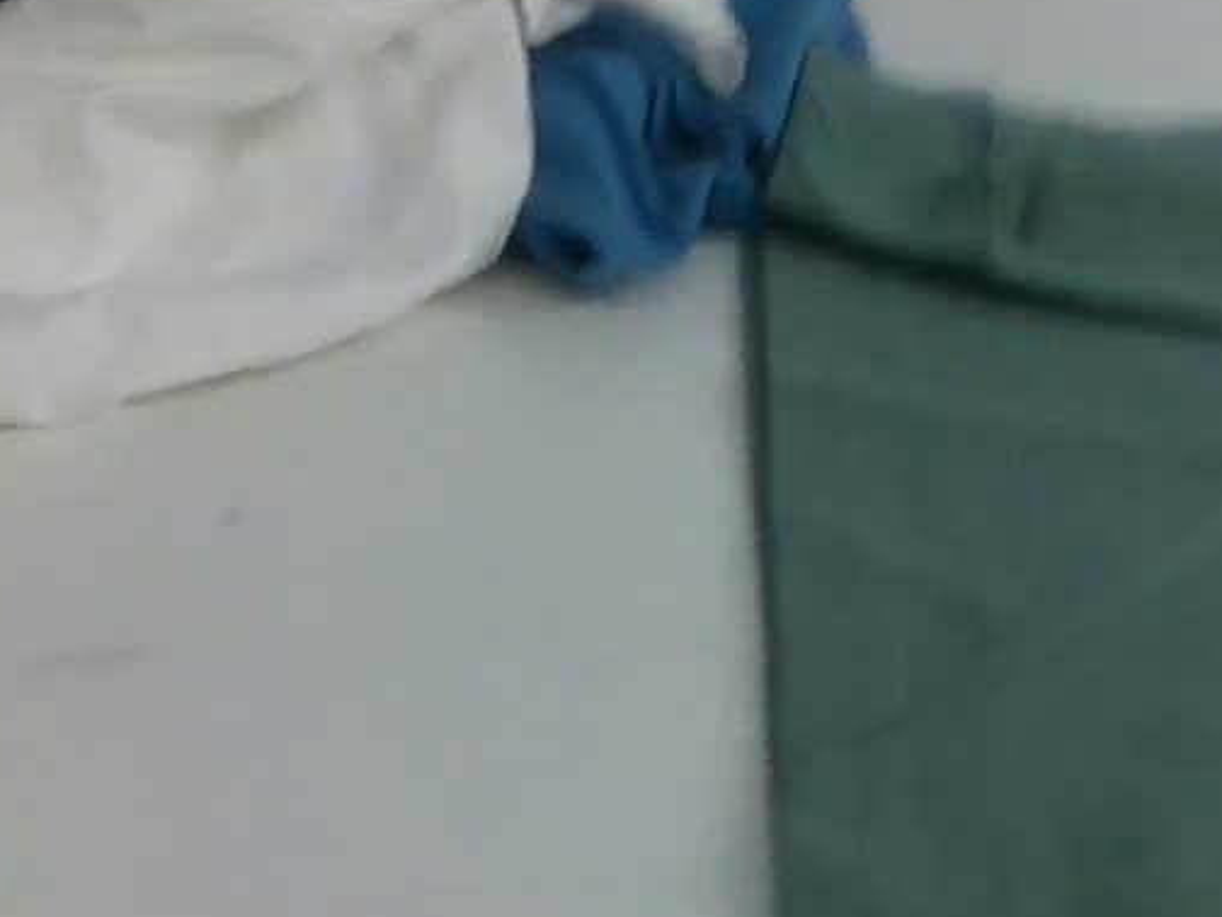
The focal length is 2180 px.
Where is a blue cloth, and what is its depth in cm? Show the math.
Pixel: (651, 144)
Endpoints: (610, 8), (757, 219)
Size in pixels = √((757 - 610)² + (219 - 8)²) = 257 px
Physical size ≈ 6.2 cm
Distance from the camera = focal length · physical size / size in pixels = 2180 · 6.2 / 257 = 52.6 cm
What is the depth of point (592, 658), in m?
0.398
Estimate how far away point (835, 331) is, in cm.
50.8
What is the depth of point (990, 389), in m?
0.495
